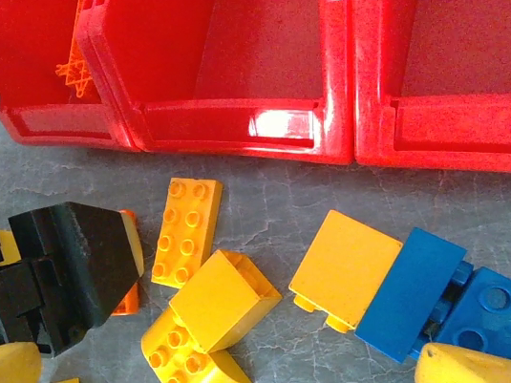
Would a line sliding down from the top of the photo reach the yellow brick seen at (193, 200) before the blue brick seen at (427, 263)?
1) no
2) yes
2) yes
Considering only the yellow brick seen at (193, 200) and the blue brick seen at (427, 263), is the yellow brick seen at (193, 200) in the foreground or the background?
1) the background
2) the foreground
1) the background
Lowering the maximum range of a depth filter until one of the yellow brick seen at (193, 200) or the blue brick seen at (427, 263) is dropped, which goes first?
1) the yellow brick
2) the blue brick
1) the yellow brick
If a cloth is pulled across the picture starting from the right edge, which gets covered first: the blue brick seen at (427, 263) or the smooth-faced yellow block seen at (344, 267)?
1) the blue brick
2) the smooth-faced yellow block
1) the blue brick
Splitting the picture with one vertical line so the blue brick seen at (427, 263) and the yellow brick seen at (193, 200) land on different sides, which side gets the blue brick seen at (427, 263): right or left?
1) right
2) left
1) right
